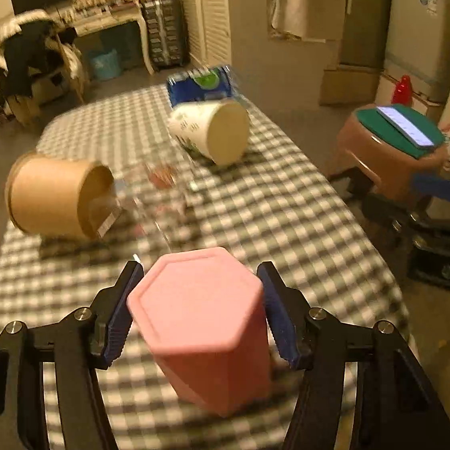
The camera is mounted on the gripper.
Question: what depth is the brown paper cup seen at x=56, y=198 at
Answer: ~181 millimetres

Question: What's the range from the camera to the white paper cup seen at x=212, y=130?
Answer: ~238 millimetres

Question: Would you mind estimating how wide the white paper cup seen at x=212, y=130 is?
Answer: ~87 millimetres

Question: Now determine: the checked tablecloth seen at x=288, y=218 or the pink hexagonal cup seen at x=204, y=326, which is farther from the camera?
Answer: the checked tablecloth

